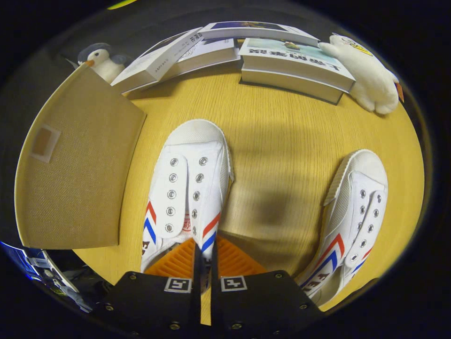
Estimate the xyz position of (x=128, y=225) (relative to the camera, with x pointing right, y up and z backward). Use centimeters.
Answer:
(-15.4, -10.3, -19.7)

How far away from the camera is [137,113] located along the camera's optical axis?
217 millimetres

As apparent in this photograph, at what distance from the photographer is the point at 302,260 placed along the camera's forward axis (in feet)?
0.483

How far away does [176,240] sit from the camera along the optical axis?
0.419ft

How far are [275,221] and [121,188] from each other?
0.229 m

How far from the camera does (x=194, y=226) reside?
0.124 metres

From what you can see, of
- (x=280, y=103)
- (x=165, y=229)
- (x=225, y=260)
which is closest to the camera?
(x=225, y=260)

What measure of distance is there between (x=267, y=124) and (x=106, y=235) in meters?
0.310

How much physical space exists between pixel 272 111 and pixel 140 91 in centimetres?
30.5

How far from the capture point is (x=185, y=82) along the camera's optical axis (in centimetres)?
26.5

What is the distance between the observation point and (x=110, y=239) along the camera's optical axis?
0.170 metres

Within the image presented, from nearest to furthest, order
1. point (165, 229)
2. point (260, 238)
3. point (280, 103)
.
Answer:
point (165, 229) → point (260, 238) → point (280, 103)

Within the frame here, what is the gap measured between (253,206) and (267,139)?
10.2 cm

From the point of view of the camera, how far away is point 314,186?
0.573ft

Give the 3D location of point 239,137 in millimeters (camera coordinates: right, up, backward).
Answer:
(20, 52, -210)

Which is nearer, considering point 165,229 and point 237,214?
point 165,229

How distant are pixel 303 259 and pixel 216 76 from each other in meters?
0.381

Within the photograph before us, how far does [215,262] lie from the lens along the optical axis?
3.54 inches

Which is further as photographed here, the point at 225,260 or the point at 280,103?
the point at 280,103

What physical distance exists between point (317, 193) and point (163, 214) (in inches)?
7.19

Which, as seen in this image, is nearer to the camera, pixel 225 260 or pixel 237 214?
pixel 225 260

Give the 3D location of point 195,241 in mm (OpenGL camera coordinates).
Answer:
(-25, -72, -119)

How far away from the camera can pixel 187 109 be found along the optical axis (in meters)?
0.241
